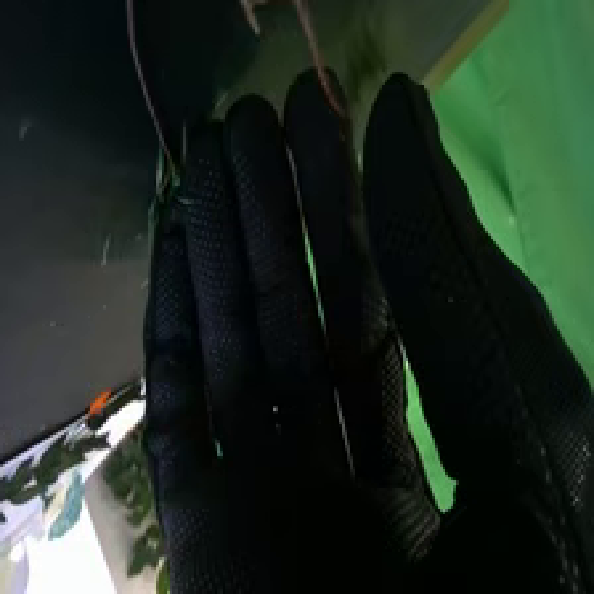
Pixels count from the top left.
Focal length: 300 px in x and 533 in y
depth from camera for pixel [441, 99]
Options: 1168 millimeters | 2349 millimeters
1168 millimeters
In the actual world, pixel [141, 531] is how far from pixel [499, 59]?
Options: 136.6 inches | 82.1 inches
136.6 inches
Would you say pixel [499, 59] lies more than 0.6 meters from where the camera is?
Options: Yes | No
Yes
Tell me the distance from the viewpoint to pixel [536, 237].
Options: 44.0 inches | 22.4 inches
44.0 inches
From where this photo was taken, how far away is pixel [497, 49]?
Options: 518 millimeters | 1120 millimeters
1120 millimeters
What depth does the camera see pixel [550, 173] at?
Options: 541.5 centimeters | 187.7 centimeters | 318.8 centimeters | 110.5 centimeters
110.5 centimeters
